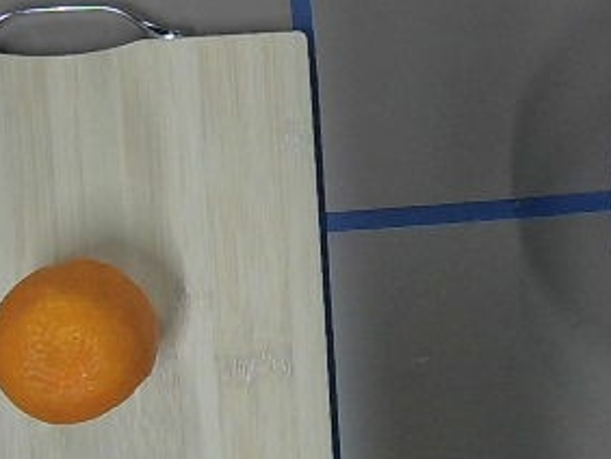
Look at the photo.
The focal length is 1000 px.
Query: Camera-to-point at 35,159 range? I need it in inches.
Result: 19.1 inches.
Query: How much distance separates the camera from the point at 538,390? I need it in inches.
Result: 20.2 inches.
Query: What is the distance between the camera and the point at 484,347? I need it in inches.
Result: 20.1 inches.
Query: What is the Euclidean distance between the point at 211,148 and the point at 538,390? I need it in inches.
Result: 8.1 inches.
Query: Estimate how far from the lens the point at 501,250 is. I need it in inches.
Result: 19.9 inches.
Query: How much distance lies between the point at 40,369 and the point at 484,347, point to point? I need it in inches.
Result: 8.6 inches.
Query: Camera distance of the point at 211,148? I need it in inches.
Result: 19.1 inches.
